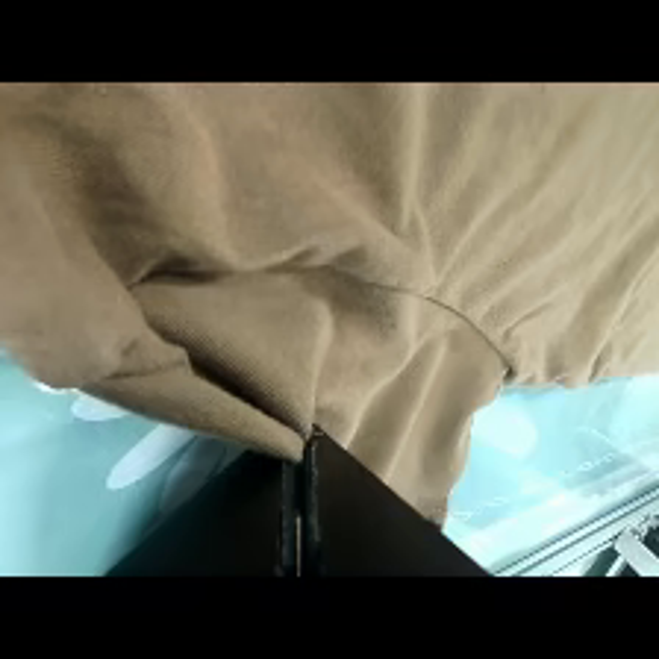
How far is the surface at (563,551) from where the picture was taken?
505 mm
